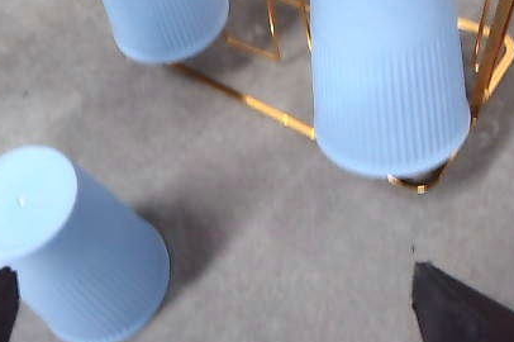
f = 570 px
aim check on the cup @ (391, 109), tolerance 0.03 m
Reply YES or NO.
NO
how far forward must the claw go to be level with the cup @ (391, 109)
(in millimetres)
152 mm along the approach axis.
